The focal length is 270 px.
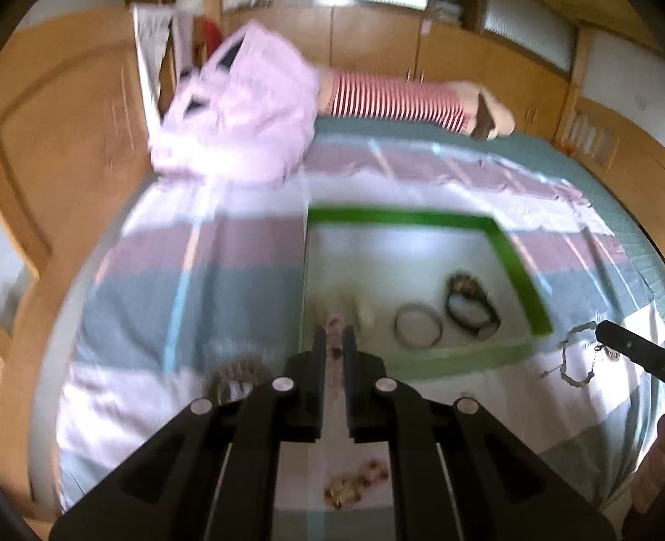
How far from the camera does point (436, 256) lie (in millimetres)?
377

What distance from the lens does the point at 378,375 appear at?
0.087m

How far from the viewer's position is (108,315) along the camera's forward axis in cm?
28.0

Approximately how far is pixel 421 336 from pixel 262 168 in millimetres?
389

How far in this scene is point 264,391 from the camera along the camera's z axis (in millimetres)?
75

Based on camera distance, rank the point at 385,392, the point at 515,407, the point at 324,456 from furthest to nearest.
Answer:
the point at 515,407
the point at 324,456
the point at 385,392

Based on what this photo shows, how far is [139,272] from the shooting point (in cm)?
33.7

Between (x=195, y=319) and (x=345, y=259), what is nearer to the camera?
(x=195, y=319)

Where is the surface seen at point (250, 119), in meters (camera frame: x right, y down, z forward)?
(-0.175, -0.321, 0.480)

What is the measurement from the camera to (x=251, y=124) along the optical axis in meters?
0.488

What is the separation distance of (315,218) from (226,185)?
0.269 metres

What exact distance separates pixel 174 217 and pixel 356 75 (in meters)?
0.840

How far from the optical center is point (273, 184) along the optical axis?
19.13 inches

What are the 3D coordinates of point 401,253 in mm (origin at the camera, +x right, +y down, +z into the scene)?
(101, -25, 379)

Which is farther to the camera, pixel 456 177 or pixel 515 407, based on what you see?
pixel 456 177

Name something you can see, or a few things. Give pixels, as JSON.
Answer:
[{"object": "silver chain bracelet", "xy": [575, 359]}]

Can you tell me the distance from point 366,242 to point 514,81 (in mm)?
1396

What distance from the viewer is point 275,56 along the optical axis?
53.3 centimetres
